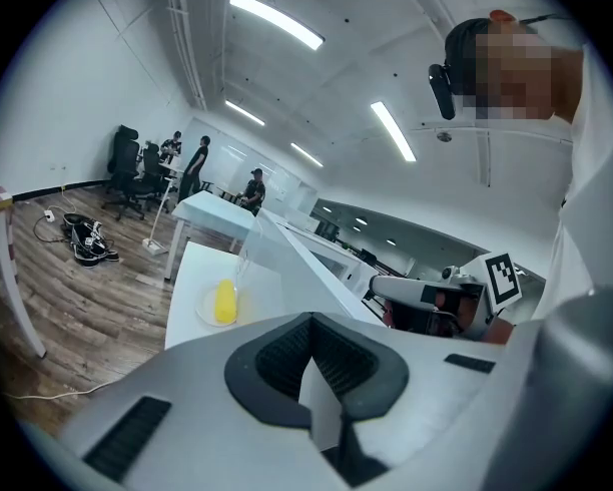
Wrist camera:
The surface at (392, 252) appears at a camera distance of 4951 millimetres.
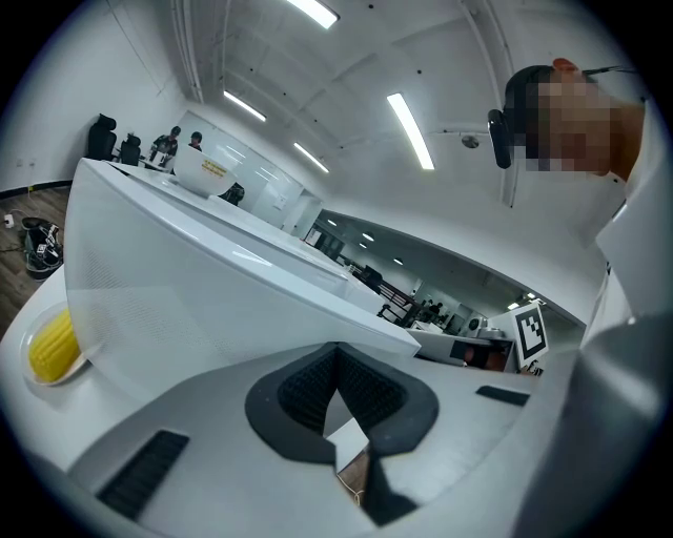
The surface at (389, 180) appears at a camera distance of 3798 millimetres.
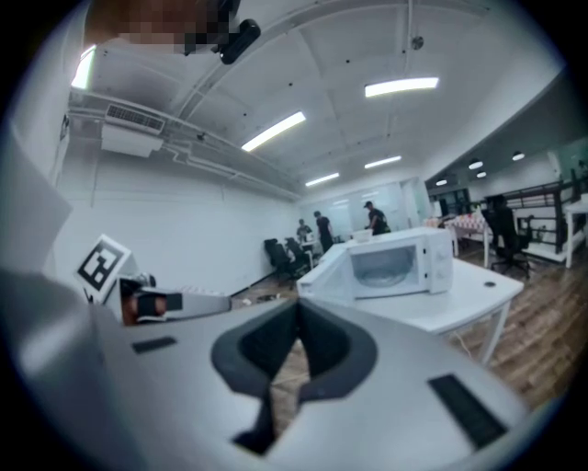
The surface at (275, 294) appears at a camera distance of 2514 millimetres.
